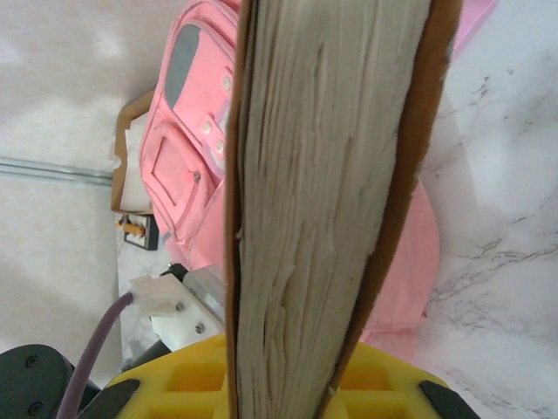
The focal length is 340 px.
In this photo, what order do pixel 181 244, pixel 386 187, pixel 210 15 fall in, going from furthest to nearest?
1. pixel 181 244
2. pixel 210 15
3. pixel 386 187

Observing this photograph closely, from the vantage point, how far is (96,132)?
2.559ft

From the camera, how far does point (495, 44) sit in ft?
0.841

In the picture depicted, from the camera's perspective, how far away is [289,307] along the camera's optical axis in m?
0.060

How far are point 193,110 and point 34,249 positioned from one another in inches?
25.06

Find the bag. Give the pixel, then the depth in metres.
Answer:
(187, 148), 0.437 metres

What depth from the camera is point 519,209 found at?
0.238 meters

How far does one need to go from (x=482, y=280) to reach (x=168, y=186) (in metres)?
0.383

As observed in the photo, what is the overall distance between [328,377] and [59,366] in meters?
0.180

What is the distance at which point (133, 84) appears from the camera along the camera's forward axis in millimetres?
660

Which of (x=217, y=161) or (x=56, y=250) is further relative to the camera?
(x=56, y=250)

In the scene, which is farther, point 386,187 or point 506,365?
point 506,365

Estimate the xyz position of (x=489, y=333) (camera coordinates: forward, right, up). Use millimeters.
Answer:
(246, 152, -88)

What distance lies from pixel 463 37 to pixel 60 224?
0.928 m

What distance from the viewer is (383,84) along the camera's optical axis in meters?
0.054

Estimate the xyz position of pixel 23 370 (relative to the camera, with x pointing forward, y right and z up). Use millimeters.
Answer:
(178, -133, -83)

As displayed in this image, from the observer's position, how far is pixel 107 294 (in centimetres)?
87.1

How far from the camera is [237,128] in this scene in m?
0.057
